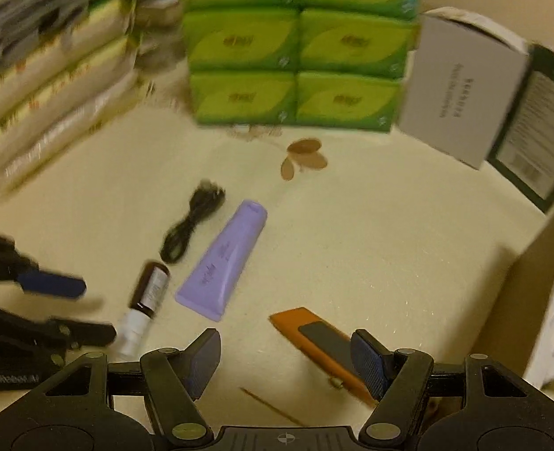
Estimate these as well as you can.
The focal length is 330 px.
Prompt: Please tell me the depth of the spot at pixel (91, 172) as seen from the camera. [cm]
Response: ~37.7 cm.

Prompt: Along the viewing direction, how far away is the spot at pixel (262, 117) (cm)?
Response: ~41.8 cm.

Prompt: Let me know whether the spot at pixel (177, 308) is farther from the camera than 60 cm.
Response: Nope.

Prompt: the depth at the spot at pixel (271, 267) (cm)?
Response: ~28.8 cm.

